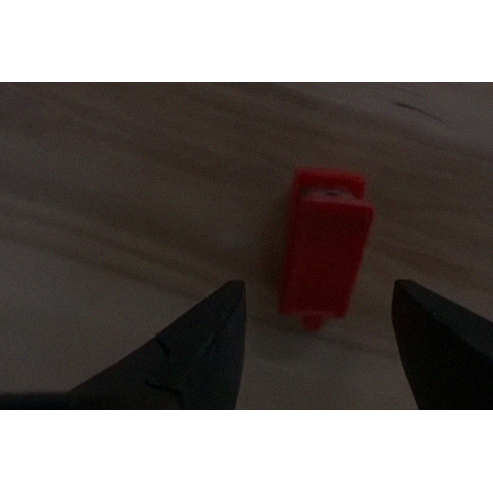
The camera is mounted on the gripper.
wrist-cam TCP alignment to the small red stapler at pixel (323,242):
0.1 cm to the left, 1.1 cm up
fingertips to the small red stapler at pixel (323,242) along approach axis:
0.9 cm
